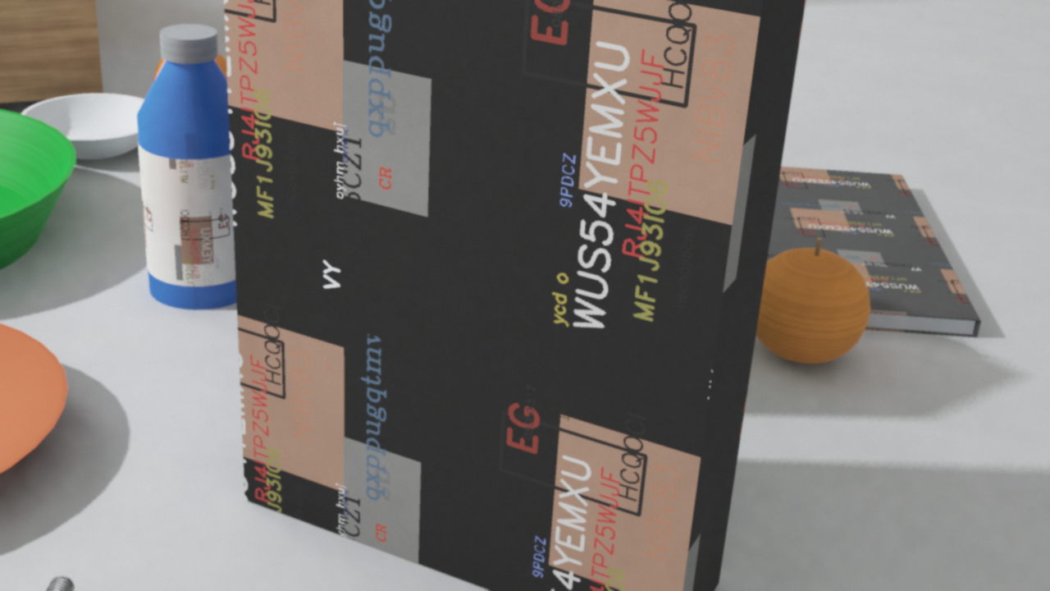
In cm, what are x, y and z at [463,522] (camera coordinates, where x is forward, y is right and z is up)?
(56.7, -2.5, -9.3)

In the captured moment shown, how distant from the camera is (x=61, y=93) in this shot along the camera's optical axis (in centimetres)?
105.6

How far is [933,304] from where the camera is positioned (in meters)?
0.82

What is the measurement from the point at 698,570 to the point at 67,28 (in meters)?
0.71

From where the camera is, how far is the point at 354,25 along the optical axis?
498 millimetres

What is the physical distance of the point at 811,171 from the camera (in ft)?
3.29

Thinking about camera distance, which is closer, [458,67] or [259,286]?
[458,67]

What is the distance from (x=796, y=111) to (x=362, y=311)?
0.70m

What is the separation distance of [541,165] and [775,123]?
83mm

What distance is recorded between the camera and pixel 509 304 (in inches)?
20.27

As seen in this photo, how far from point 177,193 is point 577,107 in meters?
0.35

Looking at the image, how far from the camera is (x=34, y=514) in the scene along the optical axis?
60.6 cm

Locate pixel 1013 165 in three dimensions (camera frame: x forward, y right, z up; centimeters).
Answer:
(107.3, 38.0, 10.1)

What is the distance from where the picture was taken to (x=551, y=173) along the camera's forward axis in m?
0.48

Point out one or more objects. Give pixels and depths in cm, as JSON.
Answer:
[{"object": "bottle", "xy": [188, 174], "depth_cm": 74.7}]

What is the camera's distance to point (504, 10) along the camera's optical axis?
469 mm

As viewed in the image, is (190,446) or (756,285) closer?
(756,285)
